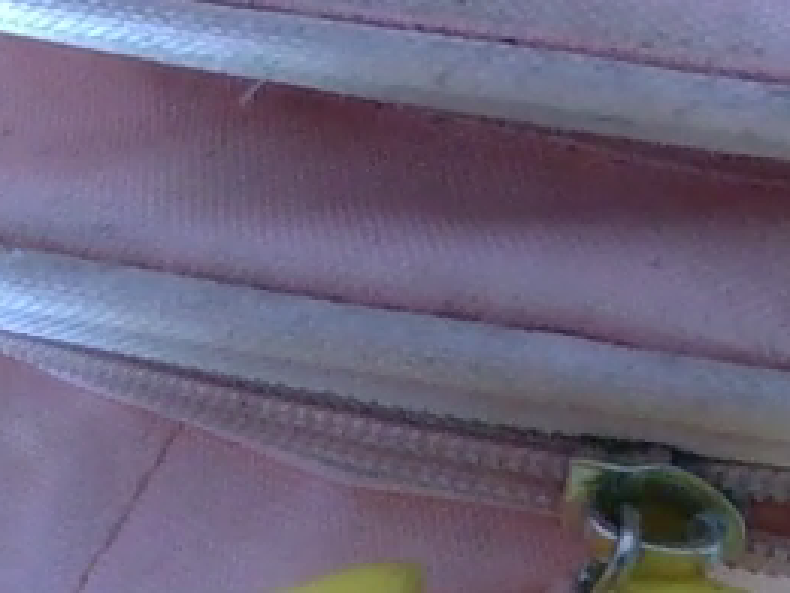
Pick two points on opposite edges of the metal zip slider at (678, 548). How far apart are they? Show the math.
Physical size ~ 1.1 cm
Edge pixels: (591, 553), (742, 546)
Size in pixels = sqrt((742 - 591)**2 + (553 - 546)**2) = 151 px
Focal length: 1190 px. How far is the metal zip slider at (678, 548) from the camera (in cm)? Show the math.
Depth = focal length * physical size / size in pixels = 1190 * 1.1 / 151 = 8.7 cm
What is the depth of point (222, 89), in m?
0.092
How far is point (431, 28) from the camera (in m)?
0.082
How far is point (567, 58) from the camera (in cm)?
8.1
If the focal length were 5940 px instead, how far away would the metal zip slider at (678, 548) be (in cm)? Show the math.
Depth = focal length * physical size / size in pixels = 5940 * 1.1 / 151 = 43.3 cm
